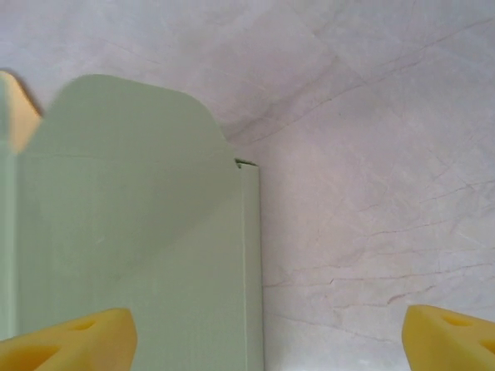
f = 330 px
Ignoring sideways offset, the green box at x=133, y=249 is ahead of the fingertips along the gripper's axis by 5.1 cm.
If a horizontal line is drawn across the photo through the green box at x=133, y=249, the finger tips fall below it.
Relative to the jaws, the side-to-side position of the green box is 5.8 cm left.
